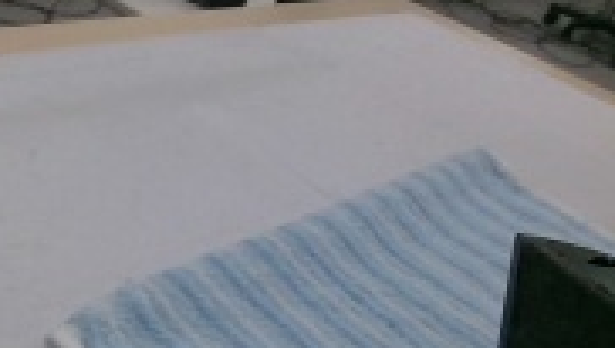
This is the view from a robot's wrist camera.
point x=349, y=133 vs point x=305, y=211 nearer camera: point x=305, y=211
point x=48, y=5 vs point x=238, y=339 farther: point x=48, y=5
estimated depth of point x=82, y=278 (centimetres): 24
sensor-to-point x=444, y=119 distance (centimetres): 47
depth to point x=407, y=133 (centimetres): 43
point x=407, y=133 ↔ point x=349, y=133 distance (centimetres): 4
